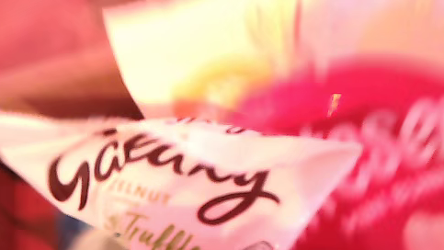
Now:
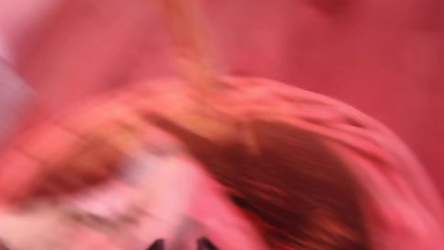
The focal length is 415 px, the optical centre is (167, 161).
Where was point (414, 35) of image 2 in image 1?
out of view
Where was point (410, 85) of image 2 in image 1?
out of view
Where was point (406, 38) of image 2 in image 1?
out of view
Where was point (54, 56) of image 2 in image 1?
out of view
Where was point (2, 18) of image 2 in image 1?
out of view
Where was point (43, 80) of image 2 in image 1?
out of view
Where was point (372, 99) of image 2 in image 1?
out of view
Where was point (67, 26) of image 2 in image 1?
out of view
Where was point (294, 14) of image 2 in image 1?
out of view
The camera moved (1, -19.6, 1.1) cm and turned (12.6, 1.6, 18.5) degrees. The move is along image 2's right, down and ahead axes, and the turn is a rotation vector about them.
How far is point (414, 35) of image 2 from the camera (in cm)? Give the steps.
In image 1: out of view, so can't triangulate
Estimated depth ≈ 31.0 cm
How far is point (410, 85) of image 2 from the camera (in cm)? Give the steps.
In image 1: out of view, so can't triangulate
Estimated depth ≈ 29.1 cm
